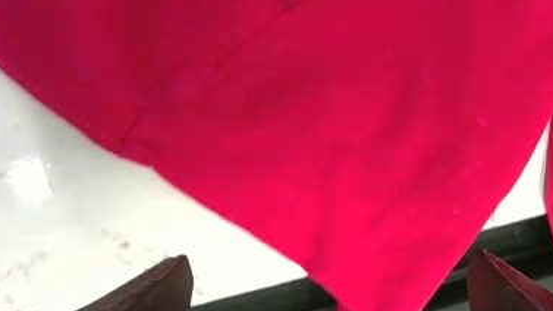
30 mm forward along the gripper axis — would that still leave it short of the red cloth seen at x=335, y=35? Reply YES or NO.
YES
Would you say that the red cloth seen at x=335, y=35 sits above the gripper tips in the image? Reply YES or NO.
YES
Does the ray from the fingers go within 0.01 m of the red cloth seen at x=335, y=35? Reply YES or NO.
NO
